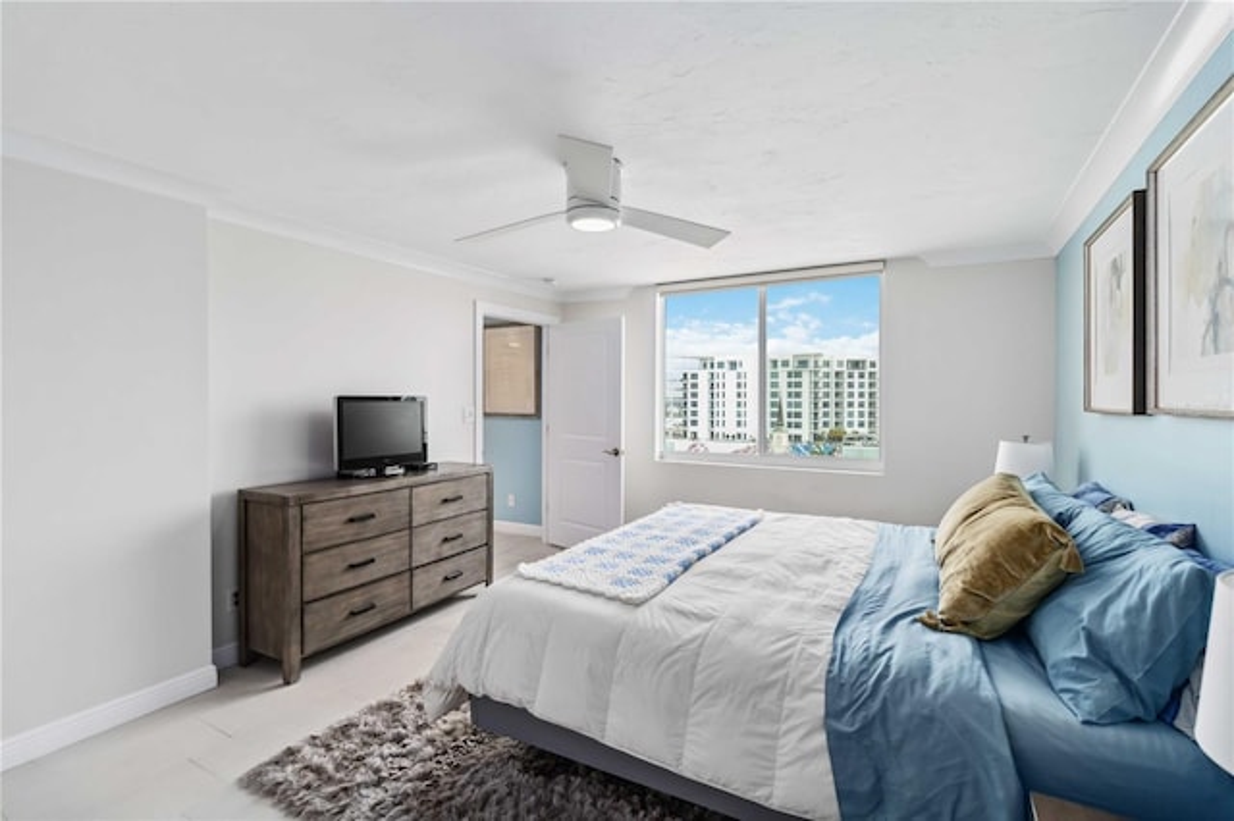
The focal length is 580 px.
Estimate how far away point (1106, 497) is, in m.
2.31
